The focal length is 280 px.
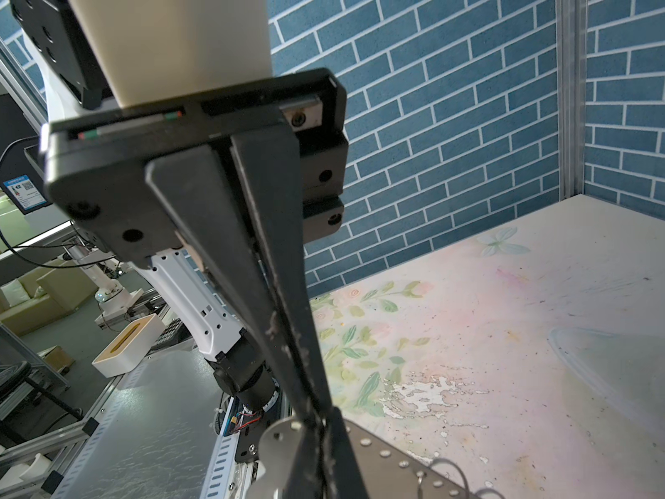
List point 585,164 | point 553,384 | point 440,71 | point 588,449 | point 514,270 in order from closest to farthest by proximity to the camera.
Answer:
point 588,449 < point 553,384 < point 514,270 < point 440,71 < point 585,164

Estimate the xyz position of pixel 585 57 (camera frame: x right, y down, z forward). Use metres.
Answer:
(0.493, -0.353, 0.587)

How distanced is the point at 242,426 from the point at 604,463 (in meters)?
0.474

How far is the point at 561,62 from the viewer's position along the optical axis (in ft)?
1.994

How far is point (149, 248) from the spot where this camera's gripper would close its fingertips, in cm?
8.1

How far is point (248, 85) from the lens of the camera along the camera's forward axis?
0.091 m

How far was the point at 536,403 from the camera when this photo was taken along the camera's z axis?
1.153ft

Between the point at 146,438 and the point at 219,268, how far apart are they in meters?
0.672

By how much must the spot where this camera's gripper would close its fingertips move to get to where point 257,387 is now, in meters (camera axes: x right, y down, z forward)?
(-0.119, 0.161, 0.360)

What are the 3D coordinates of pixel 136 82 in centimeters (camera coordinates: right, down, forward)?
(-5.7, -4.5, 8.1)

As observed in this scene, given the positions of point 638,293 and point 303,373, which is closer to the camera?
point 303,373

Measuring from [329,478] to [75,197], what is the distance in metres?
0.092

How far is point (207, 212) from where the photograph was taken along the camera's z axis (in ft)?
0.249

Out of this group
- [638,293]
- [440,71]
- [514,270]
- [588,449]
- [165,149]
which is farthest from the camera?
[440,71]

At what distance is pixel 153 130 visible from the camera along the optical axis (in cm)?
7.7

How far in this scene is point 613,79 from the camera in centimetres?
55.5

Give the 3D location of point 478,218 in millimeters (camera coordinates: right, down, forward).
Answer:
(370, -72, 738)

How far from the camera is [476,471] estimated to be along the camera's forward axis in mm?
316

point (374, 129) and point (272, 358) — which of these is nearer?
point (272, 358)

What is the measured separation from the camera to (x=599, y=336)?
39.2 cm

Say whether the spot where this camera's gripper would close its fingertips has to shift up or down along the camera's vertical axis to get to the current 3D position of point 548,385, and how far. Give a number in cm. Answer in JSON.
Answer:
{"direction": "down", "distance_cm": 10.8}

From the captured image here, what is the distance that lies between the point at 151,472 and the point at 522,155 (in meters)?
0.978

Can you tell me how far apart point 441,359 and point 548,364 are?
0.135m

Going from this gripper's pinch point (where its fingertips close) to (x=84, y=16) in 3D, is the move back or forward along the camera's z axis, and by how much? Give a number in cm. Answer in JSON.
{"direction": "back", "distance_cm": 2.3}

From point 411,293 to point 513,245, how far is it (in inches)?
9.14

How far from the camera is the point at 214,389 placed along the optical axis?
58.3 centimetres

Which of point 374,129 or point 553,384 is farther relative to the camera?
point 374,129
